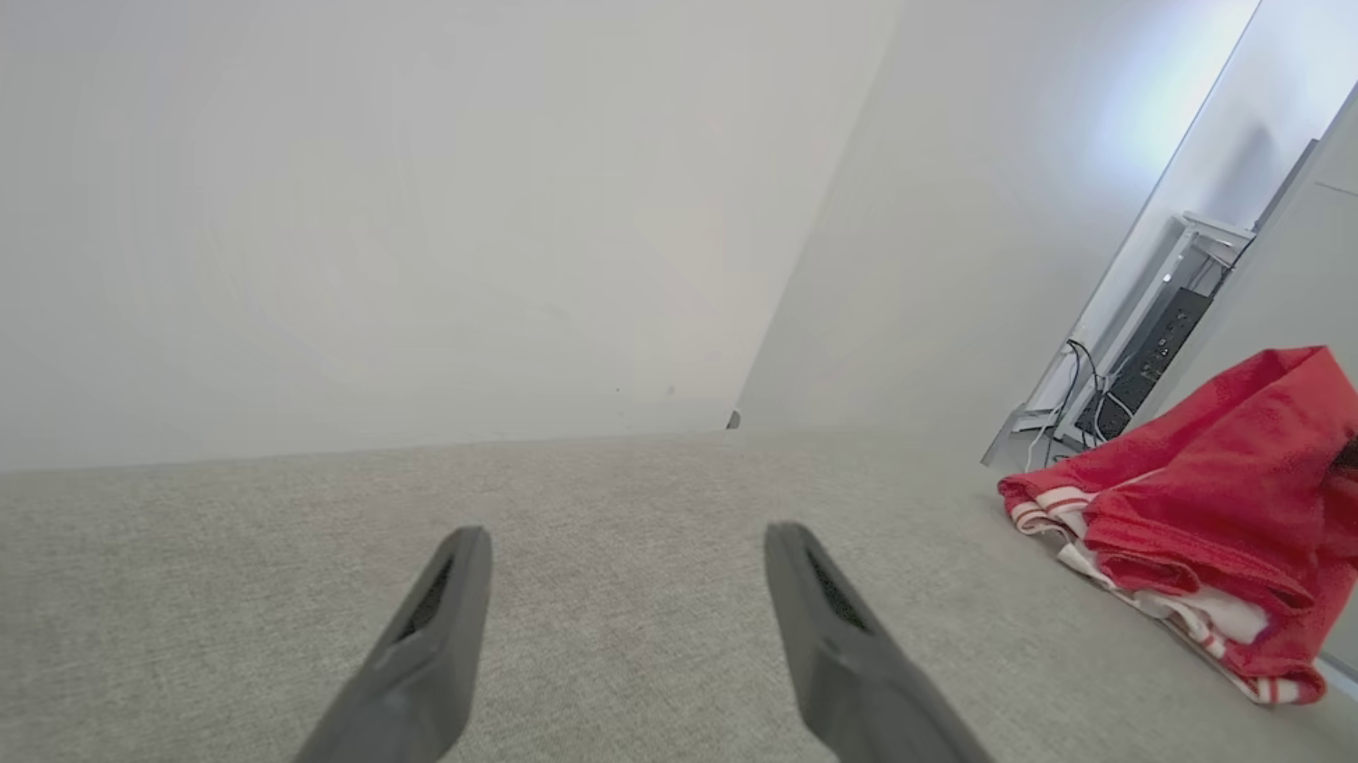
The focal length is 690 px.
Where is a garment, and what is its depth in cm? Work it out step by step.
Location: (1212, 520)
Opposite edges: (1163, 415), (1314, 700)
Apparent span = √((1314 - 1163)² + (700 - 415)²) = 323 px
Actual span ≈ 17.2 cm
Depth = focal length × actual span / apparent span = 690 × 17.2 / 323 = 36.7 cm
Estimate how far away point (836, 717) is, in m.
0.077
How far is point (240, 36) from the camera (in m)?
0.318
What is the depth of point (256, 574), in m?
0.206
